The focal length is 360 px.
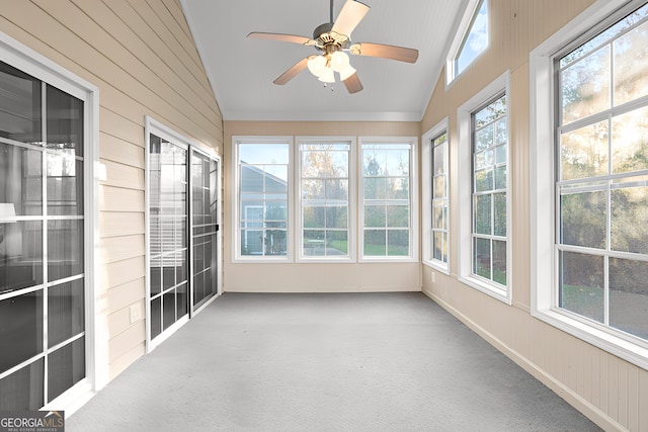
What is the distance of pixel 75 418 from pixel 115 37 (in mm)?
2569

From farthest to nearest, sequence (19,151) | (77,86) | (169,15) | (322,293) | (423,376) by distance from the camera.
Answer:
(322,293) > (169,15) > (423,376) > (77,86) > (19,151)

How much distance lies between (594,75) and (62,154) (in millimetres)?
3357

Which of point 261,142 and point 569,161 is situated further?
point 261,142

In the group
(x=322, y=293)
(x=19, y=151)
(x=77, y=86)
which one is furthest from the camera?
(x=322, y=293)

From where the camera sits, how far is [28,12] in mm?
1880

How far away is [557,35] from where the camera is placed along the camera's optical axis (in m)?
2.48

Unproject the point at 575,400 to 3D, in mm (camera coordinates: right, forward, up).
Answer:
(1591, 2307, -1165)

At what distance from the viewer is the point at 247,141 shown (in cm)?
571

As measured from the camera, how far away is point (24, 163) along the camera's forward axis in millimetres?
1923

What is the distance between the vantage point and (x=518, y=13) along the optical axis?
2953 millimetres

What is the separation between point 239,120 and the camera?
5.68 meters

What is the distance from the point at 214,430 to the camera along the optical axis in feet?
6.79

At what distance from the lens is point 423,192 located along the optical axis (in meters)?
5.56

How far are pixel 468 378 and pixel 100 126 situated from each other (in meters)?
3.19

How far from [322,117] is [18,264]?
447 cm

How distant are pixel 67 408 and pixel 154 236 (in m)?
1.51

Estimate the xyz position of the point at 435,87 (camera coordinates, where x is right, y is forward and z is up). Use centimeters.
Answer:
(155, 504, 178)

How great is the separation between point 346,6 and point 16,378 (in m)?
2.76

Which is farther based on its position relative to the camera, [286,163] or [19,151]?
[286,163]

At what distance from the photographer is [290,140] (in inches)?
225

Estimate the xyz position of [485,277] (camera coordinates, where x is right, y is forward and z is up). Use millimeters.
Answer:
(1683, 3803, -644)

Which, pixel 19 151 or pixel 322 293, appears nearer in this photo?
pixel 19 151
